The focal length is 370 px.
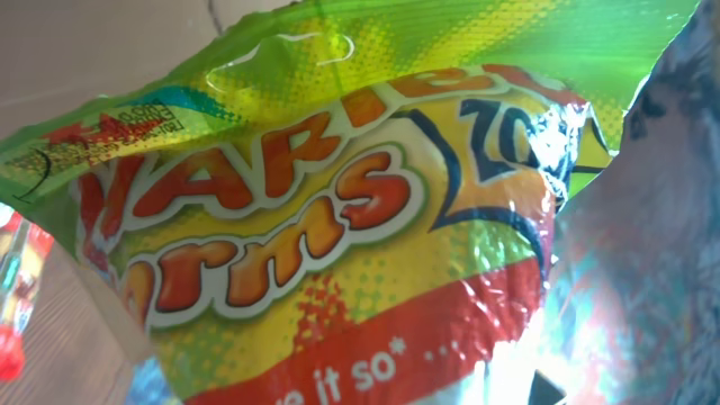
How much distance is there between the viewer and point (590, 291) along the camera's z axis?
1.204 meters

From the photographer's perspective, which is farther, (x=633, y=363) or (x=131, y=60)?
(x=633, y=363)

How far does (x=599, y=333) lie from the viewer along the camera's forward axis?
1.198 meters

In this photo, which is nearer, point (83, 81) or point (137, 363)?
point (83, 81)

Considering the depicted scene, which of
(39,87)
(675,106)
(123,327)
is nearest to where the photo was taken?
(39,87)

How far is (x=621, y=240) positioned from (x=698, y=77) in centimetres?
54.3

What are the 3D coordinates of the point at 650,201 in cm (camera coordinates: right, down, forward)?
(92.8, -0.4, 115.8)

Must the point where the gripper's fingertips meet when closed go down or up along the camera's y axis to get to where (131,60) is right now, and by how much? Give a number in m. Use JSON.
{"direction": "up", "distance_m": 0.319}

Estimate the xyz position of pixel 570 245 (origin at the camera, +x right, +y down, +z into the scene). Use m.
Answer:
(0.696, 0.141, 1.204)

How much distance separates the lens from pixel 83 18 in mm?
683

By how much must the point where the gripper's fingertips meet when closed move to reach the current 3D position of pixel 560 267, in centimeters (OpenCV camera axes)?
(65.7, 17.6, 109.9)

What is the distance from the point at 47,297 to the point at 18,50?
17.71 inches

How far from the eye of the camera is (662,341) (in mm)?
1118

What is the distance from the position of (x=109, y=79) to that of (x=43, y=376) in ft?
1.750

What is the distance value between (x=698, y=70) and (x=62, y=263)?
1750 millimetres

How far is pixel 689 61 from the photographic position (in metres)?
1.126

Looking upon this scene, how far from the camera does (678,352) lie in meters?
1.090

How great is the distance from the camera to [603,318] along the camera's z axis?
1198 mm

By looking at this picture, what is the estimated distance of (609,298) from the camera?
1.199m

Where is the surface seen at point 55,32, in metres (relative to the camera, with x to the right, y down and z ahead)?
(-0.567, -0.318, 0.672)

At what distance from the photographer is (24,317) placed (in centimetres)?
49.6

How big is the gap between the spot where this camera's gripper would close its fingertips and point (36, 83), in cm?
87.6

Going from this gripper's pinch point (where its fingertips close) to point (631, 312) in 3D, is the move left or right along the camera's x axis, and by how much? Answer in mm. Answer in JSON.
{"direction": "right", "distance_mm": 878}

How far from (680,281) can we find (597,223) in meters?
0.272

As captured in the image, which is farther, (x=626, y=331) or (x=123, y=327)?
(x=626, y=331)

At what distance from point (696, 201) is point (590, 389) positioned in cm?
67.5

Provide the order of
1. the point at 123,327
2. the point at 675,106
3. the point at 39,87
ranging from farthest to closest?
the point at 675,106 > the point at 123,327 > the point at 39,87
